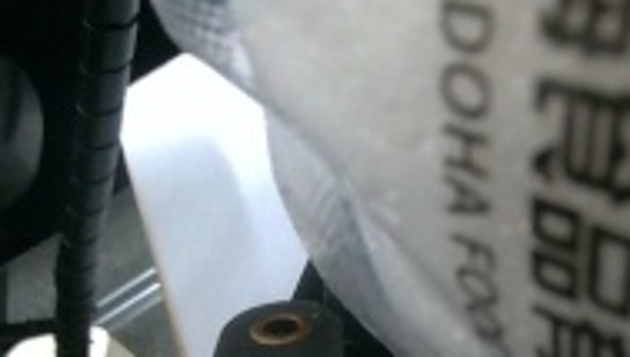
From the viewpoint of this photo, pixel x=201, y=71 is 39.1 centimeters away.
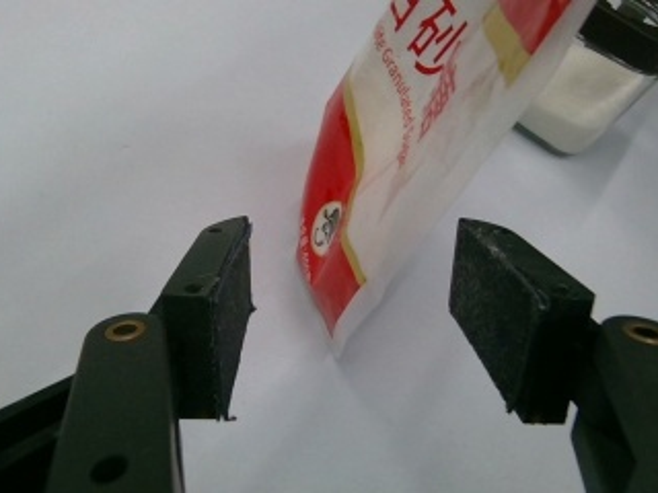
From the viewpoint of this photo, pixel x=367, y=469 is 17.2 centimeters away.
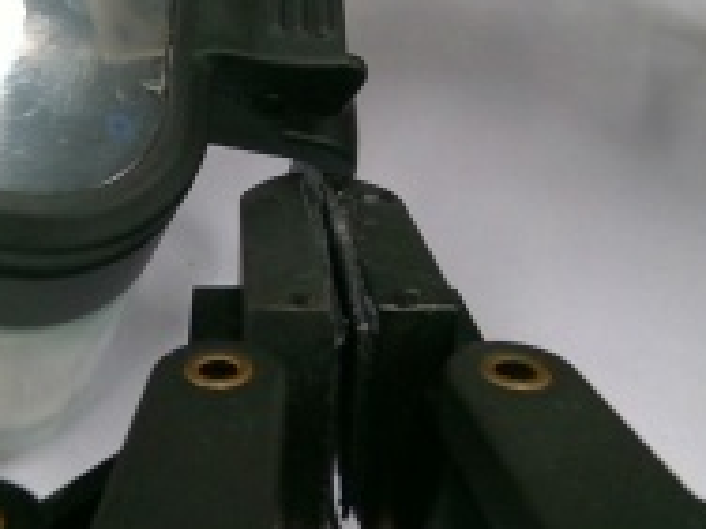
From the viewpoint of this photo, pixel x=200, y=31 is 8.9 centimeters away.
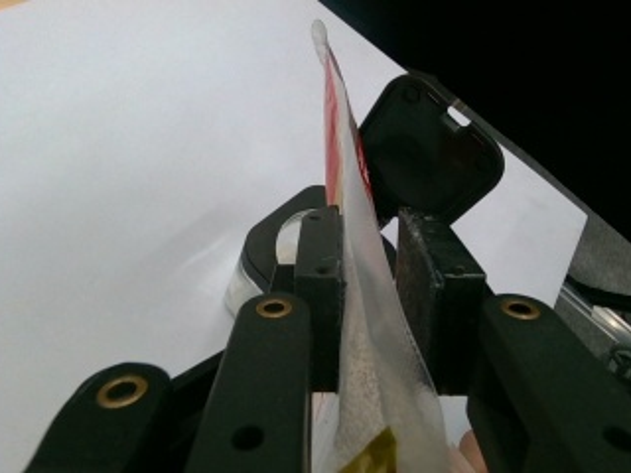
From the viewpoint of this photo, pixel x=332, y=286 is 8.0 centimeters away.
